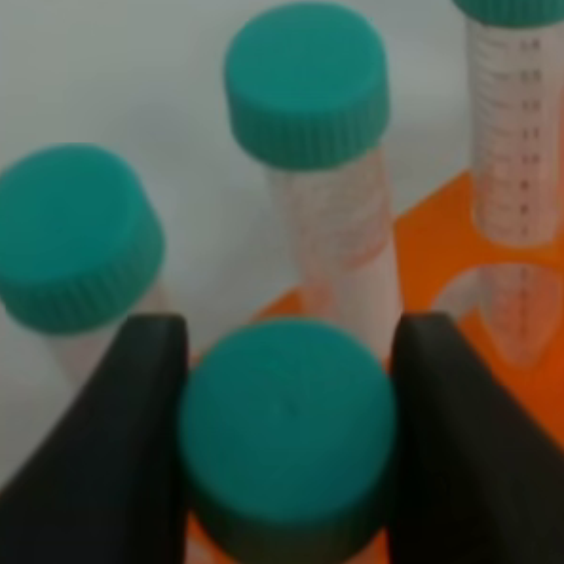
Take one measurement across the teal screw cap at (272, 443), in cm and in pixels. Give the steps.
Real span ≈ 1.9 cm
Endpoints: (181, 443), (394, 443)
Apparent span = 394 - 181 = 213 px
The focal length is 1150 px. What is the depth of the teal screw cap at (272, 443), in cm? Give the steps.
Distance from the camera = focal length * real span / apparent span = 1150 * 1.9 / 213 = 10.3 cm
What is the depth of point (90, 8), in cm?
36.4
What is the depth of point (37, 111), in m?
0.338
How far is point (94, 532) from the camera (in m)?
0.081
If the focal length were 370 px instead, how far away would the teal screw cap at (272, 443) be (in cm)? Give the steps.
Distance from the camera = focal length * real span / apparent span = 370 * 1.9 / 213 = 3.3 cm
